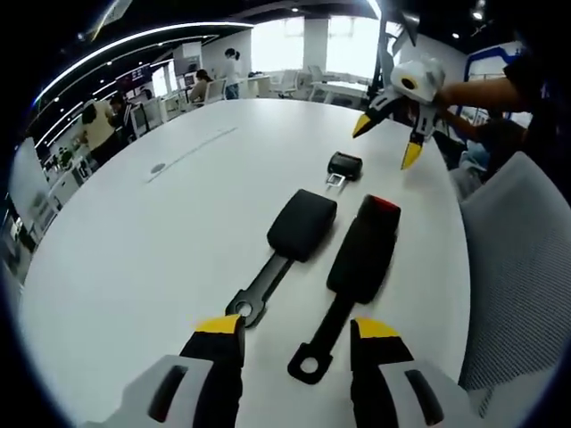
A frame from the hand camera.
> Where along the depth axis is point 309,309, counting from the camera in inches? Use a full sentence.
The distance from the camera to point 309,309 is 6.2 in.
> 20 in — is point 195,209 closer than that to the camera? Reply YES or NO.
YES.
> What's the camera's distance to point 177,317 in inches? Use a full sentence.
The distance from the camera to point 177,317 is 5.7 in.
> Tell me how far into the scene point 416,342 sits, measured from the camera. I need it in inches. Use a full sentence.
Measured from the camera, point 416,342 is 5.0 in away.
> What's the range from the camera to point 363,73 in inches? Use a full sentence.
Seen from the camera, point 363,73 lies at a depth of 96.8 in.
